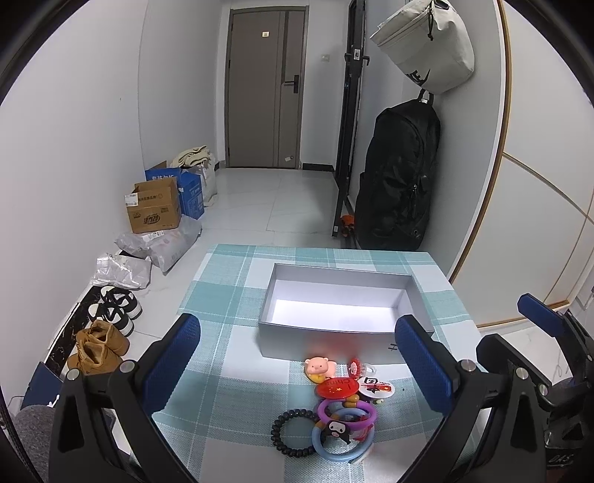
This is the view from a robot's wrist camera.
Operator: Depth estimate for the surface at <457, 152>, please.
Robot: 39.2 centimetres from the camera.
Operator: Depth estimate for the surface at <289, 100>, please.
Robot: 200.1 centimetres from the camera.
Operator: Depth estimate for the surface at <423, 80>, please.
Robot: 34.8 centimetres from the camera.
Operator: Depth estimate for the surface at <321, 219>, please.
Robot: 145.6 centimetres from the camera.
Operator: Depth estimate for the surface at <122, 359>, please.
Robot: 55.8 centimetres from the camera.
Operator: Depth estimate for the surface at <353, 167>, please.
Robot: 137.7 centimetres from the camera.
